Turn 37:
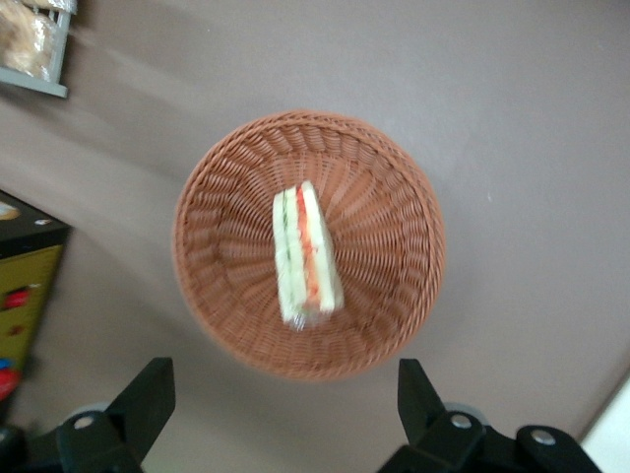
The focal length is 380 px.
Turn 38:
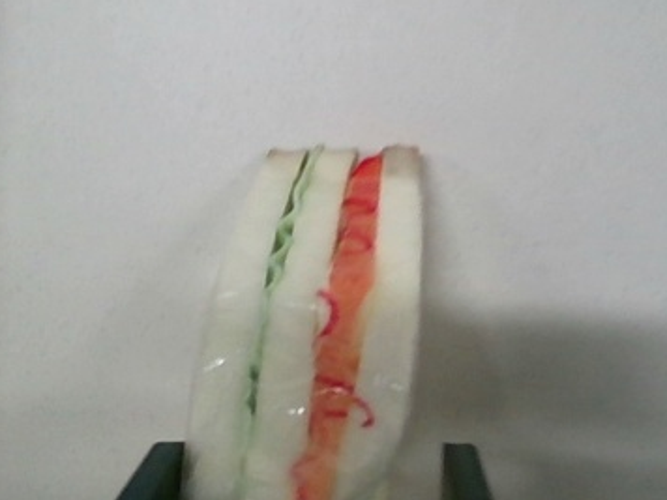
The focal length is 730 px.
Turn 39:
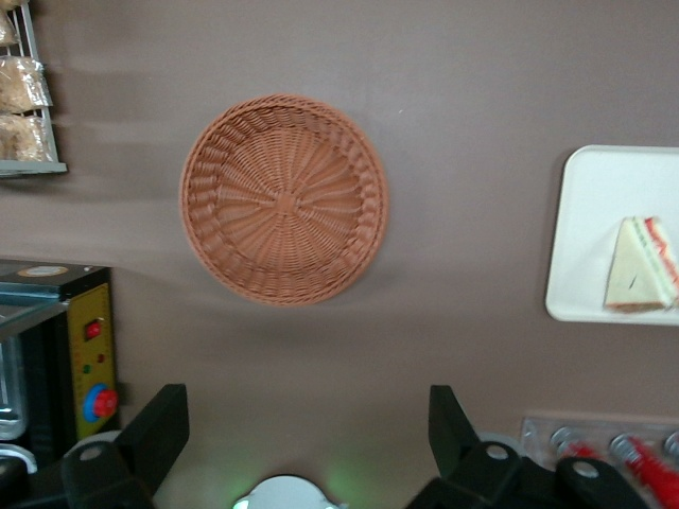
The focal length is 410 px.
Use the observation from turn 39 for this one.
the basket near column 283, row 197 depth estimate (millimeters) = 612
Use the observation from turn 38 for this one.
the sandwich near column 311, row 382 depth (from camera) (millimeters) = 145
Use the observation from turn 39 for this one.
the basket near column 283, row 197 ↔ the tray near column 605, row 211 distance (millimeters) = 481
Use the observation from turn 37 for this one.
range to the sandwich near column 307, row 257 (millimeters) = 363
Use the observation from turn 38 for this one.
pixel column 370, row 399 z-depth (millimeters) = 144
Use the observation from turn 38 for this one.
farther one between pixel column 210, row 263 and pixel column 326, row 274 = pixel column 210, row 263
